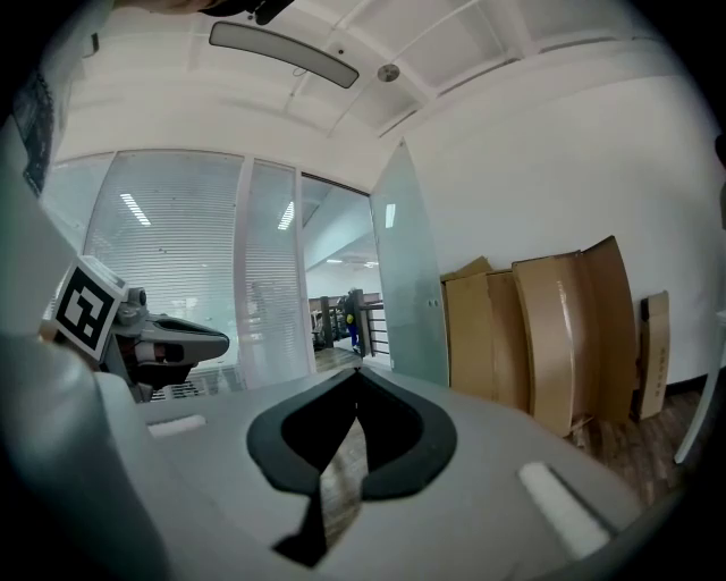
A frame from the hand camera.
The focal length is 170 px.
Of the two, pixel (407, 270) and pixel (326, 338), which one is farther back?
Pixel (326, 338)
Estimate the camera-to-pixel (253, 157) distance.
41 inches
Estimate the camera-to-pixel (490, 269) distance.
44 inches
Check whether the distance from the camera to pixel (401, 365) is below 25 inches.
Nope
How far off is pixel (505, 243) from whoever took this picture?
42 inches
